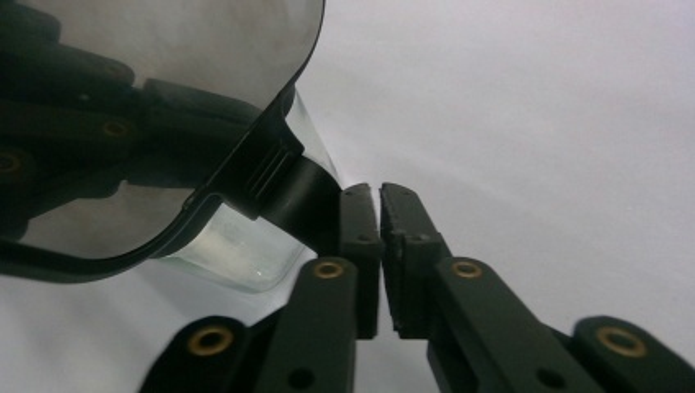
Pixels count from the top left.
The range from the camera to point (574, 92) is 16.2 cm.
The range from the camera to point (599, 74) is 16.3 cm.
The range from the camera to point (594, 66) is 16.5 cm.
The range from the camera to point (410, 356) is 13.5 cm.
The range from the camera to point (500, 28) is 18.8 cm.
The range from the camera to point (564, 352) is 4.7 cm.
